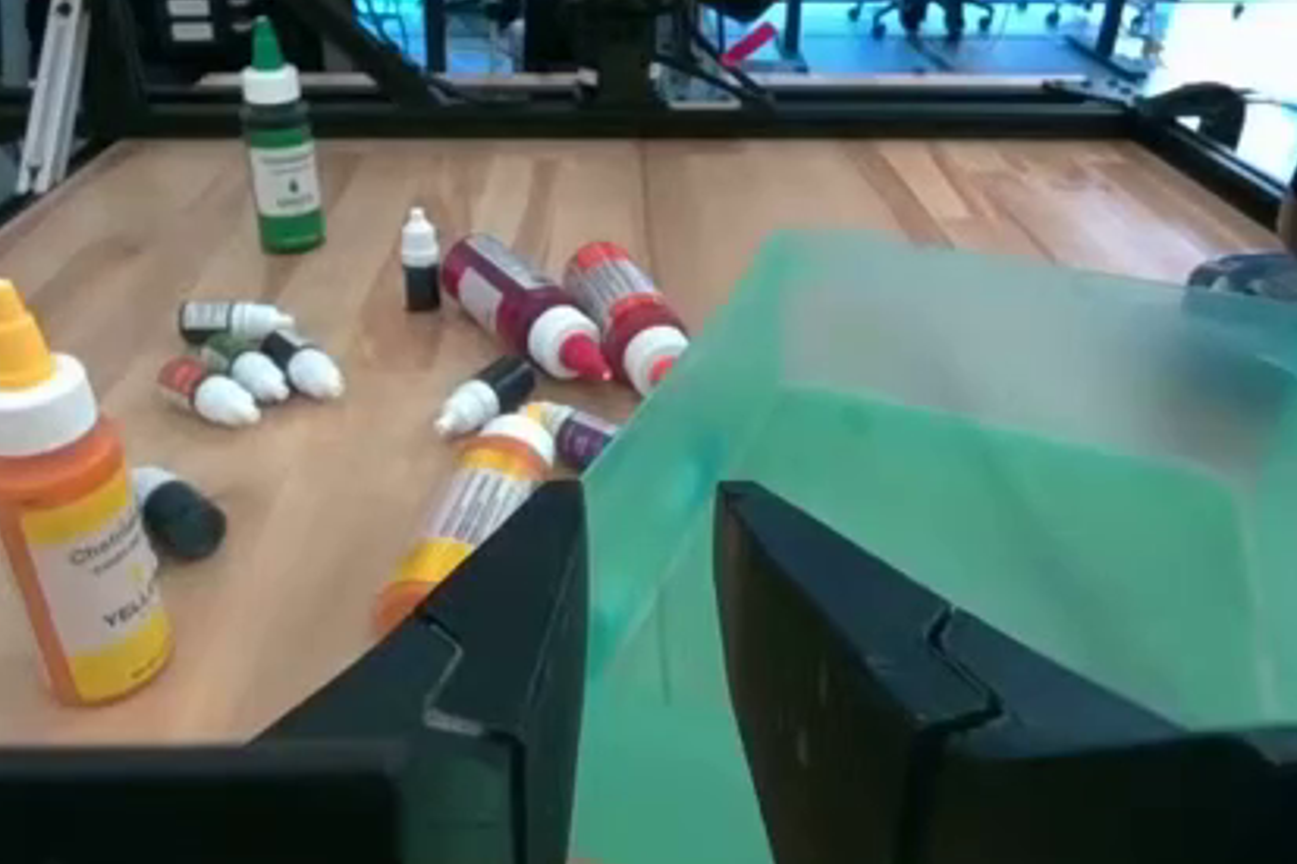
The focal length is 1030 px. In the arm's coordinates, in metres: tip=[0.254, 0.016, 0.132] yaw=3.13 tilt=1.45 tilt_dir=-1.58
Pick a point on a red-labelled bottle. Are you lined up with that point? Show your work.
Red-labelled bottle: at (504, 290)
Spot straight below the gripper: below the picture
Offset right in the picture ≈ -0.045 m
Offset up in the picture ≈ 0.316 m
Picture right, in the arm's axes = (cos(yaw), sin(yaw)) = (cos(3.13), sin(3.13)) = (-1.000, 0.012)
Picture up, in the arm's axes = (-sin(yaw), cos(yaw)) = (-0.012, -1.000)
Move = offset right × picture right + offset up × picture up = -0.045 × (-1.000, 0.012) + 0.316 × (-0.012, -1.000) = (0.041, -0.317) m
Goal = tip + move = (0.254, 0.016) + (0.041, -0.317) = (0.295, -0.301) m
Length of the move = √(0.041² + (-0.317)²) = 0.320 m
Lined up (within 0.02 m)? 0.320 ≥ 0.02, so no
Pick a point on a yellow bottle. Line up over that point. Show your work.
Yellow bottle: at (51, 475)
Spot straight below the gripper: below the picture
Offset right in the picture ≈ -0.137 m
Offset up in the picture ≈ 0.113 m
Picture right, in the arm's axes = (cos(yaw), sin(yaw)) = (cos(3.13), sin(3.13)) = (-1.000, 0.012)
Picture up, in the arm's axes = (-sin(yaw), cos(yaw)) = (-0.012, -1.000)
Move = offset right × picture right + offset up × picture up = -0.137 × (-1.000, 0.012) + 0.113 × (-0.012, -1.000) = (0.136, -0.115) m
Goal = tip + move = (0.254, 0.016) + (0.136, -0.115) = (0.390, -0.099) m
Length of the move = √(0.136² + (-0.115)²) = 0.178 m
Lined up before moving (within 0.02 m)? 0.178 ≥ 0.02, so no
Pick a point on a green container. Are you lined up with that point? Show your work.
Green container: at (1075, 435)
Spot straight below the gripper: below the picture
Offset right in the picture ≈ 0.172 m
Offset up in the picture ≈ 0.239 m
Picture right, in the arm's axes = (cos(yaw), sin(yaw)) = (cos(3.13), sin(3.13)) = (-1.000, 0.012)
Picture up, in the arm's axes = (-sin(yaw), cos(yaw)) = (-0.012, -1.000)
Move = offset right × picture right + offset up × picture up = 0.172 × (-1.000, 0.012) + 0.239 × (-0.012, -1.000) = (-0.175, -0.237) m
Goal = tip + move = (0.254, 0.016) + (-0.175, -0.237) = (0.079, -0.221) m
Length of the move = √((-0.175)² + (-0.237)²) = 0.295 m
Lined up (within 0.02 m)? 0.295 ≥ 0.02, so no
